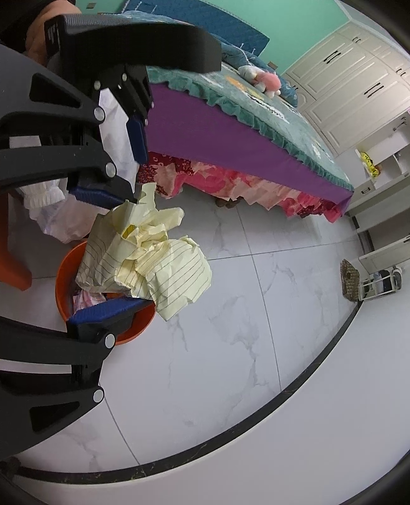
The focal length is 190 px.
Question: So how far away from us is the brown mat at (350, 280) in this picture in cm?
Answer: 151.1 cm

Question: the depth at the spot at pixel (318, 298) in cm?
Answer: 119.9 cm

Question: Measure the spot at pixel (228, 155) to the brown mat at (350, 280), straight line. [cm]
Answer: 186.4 cm

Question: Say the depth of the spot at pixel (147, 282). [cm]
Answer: 10.1 cm

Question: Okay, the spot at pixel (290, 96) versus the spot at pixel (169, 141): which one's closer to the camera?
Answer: the spot at pixel (169, 141)

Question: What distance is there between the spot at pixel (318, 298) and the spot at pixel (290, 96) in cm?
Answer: 161.4 cm

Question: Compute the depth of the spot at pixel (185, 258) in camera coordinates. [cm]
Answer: 11.0 cm

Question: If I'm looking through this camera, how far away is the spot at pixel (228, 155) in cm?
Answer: 51.1 cm

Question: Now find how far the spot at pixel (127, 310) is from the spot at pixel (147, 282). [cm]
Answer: 1.9 cm

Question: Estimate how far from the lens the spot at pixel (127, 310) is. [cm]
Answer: 9.2 cm

